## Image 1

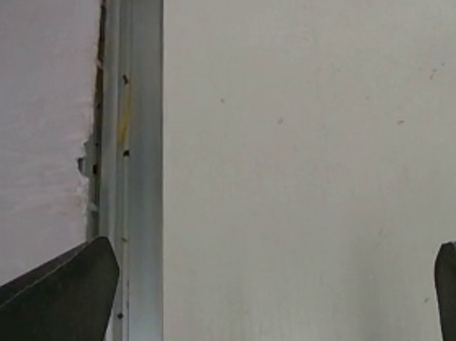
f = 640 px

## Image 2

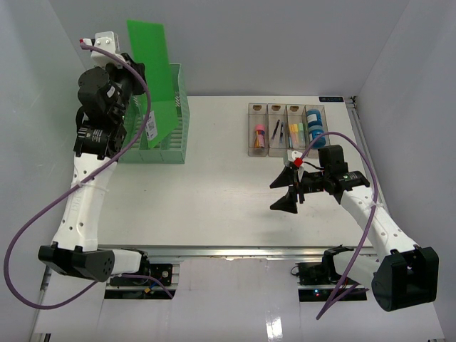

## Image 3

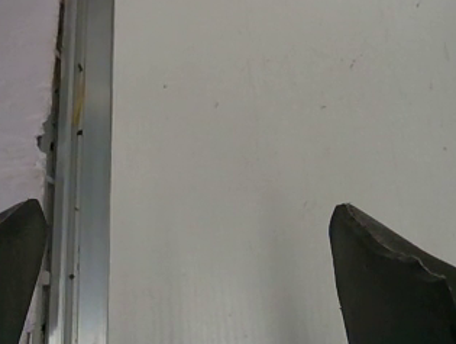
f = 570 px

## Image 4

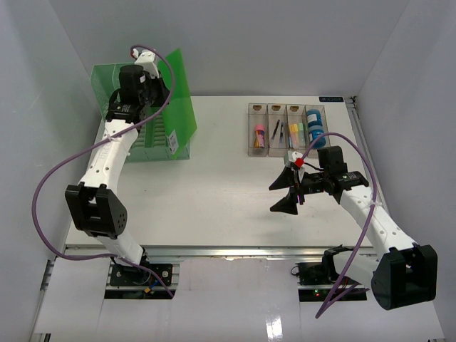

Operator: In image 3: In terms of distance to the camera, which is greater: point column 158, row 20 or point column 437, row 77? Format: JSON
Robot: {"answer": "point column 158, row 20"}
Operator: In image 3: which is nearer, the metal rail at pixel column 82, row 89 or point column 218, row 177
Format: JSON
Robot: {"answer": "point column 218, row 177"}
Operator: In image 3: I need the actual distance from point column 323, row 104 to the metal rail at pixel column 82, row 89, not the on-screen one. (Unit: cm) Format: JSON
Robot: {"answer_cm": 16.6}
